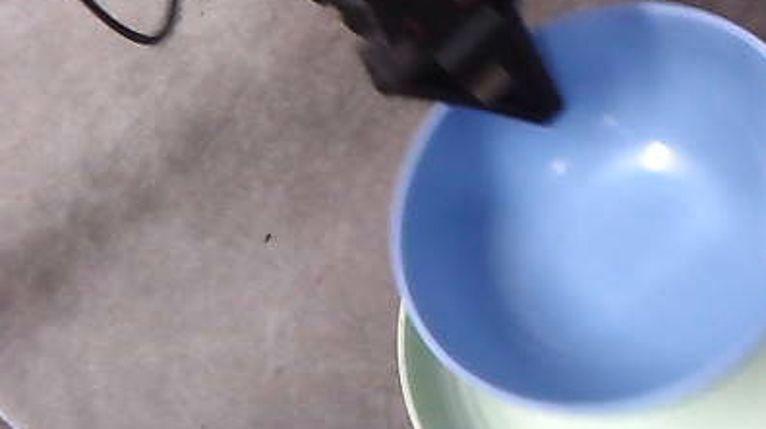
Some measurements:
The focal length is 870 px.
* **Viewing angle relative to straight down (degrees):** 39
